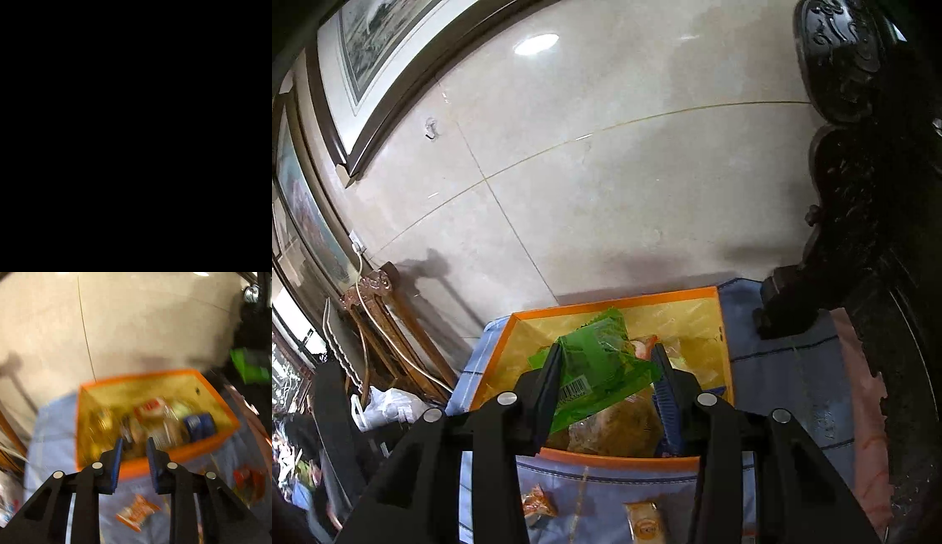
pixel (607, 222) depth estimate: 37.2 centimeters.
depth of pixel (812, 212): 21.3 centimeters.
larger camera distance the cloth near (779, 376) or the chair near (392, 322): The chair.
